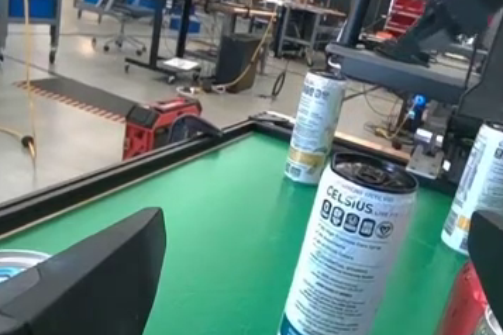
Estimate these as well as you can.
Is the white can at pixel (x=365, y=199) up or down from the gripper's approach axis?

The gripper should go down.

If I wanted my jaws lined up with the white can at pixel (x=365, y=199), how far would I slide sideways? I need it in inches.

Best guess: 1.4 inches to the right.

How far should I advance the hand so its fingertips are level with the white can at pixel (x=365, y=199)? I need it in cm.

Around 12.3 centimetres forward.

